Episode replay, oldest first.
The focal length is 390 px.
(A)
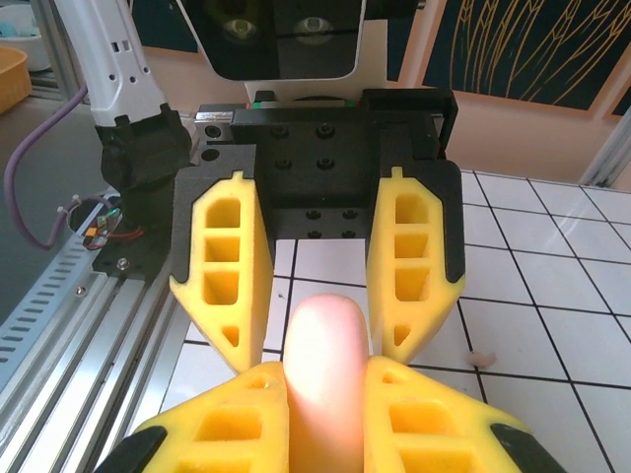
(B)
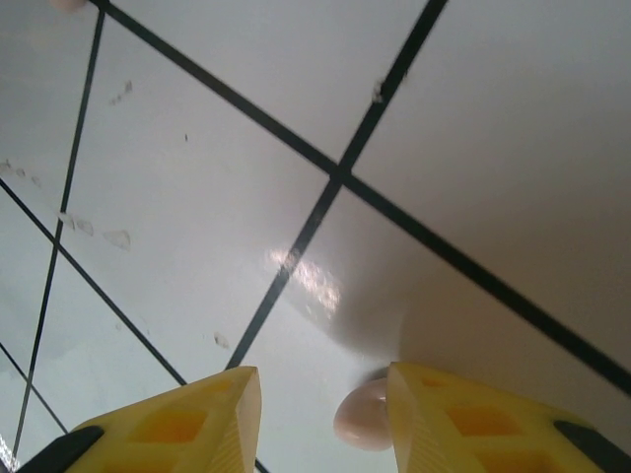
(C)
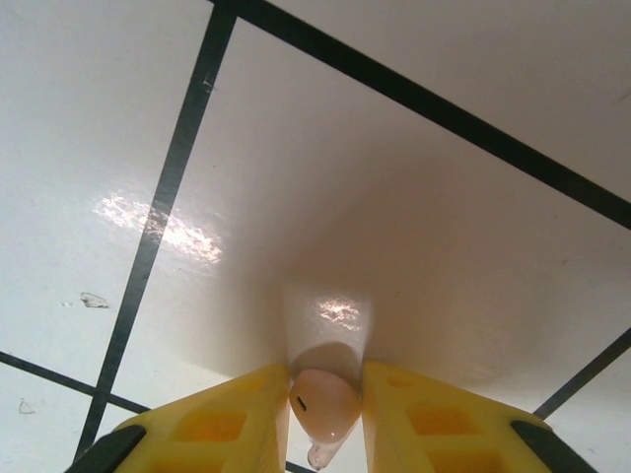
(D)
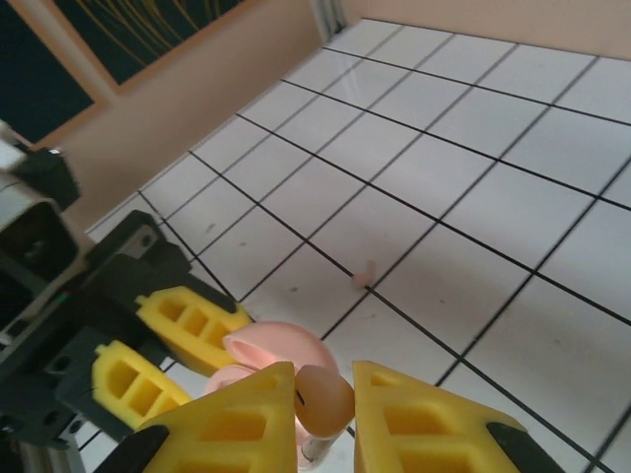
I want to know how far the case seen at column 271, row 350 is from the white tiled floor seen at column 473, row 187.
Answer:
0.338 m
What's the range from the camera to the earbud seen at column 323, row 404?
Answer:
0.090 m
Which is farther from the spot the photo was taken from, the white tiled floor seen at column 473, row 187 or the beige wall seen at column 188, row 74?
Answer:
the beige wall
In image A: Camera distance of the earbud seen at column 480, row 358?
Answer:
0.399 m
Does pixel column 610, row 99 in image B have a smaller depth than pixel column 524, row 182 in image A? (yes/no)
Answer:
yes
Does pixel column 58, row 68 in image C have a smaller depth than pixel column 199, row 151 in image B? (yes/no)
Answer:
yes
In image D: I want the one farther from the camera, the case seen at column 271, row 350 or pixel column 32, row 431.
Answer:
pixel column 32, row 431
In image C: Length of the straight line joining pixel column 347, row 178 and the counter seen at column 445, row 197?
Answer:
0.018 m
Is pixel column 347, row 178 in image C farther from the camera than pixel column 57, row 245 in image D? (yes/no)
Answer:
no
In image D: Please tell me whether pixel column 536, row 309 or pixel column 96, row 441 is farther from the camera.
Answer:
pixel column 96, row 441
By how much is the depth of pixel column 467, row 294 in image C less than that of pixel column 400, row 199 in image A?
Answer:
0.045 m
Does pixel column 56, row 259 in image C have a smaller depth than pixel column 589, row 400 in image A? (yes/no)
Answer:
yes
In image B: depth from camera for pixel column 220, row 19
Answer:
0.103 m
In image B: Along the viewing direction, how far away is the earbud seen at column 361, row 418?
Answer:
0.098 m
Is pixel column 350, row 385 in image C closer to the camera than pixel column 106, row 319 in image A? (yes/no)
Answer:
yes
